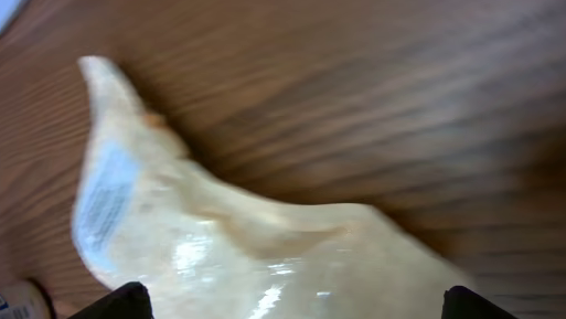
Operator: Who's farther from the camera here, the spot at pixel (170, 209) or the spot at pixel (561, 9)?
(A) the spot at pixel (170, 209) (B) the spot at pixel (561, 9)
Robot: (A) the spot at pixel (170, 209)
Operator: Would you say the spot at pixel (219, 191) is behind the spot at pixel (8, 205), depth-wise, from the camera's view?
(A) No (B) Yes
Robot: (A) No
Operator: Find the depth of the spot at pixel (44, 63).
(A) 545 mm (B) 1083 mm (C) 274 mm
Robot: (C) 274 mm
